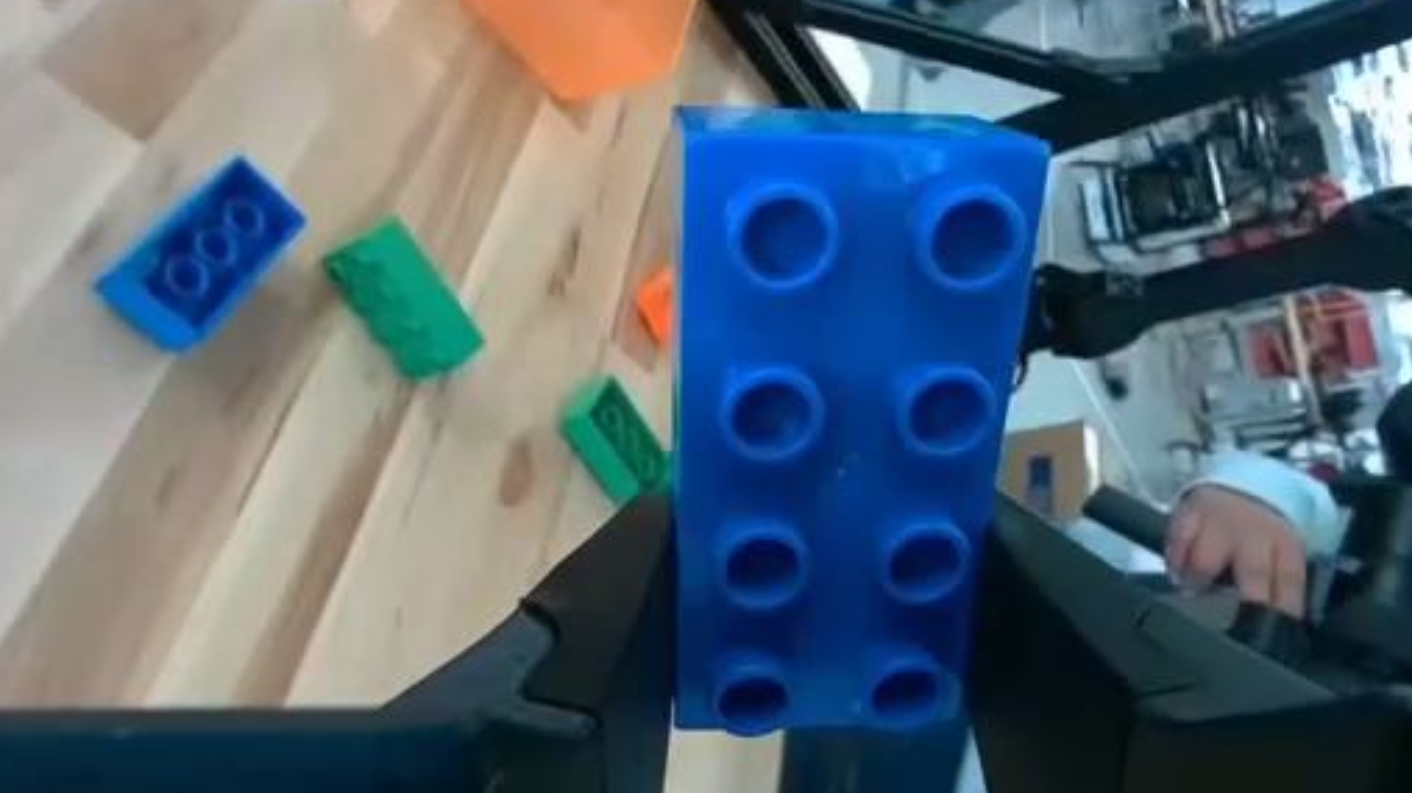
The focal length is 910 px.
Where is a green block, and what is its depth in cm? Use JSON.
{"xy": [402, 299], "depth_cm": 35.7}
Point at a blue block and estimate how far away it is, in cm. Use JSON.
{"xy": [859, 215], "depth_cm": 8.8}
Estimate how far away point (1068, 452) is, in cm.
352.3
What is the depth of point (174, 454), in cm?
29.9
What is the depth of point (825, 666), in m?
0.102
